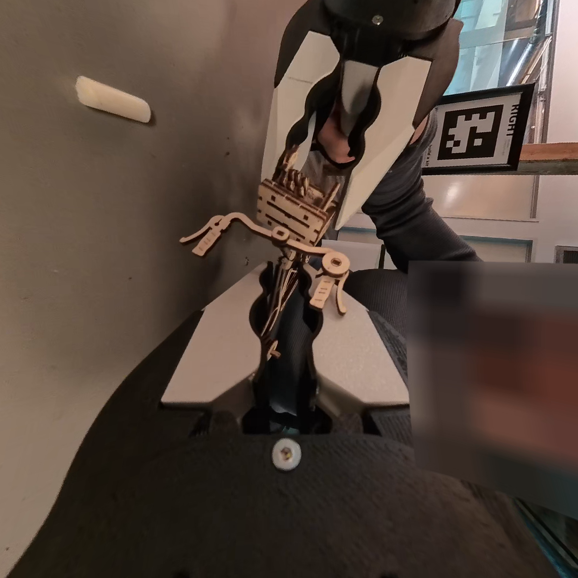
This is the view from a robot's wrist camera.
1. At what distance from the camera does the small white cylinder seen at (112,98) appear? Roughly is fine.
Roughly 10 cm from the viewpoint.
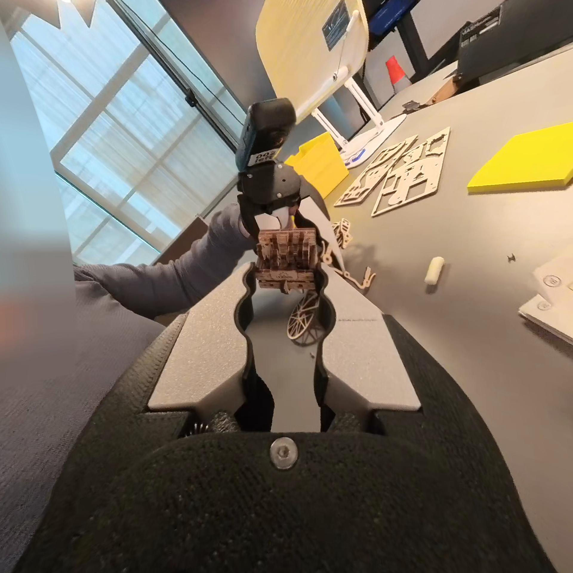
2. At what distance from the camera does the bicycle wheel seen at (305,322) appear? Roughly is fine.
Roughly 30 cm from the viewpoint.
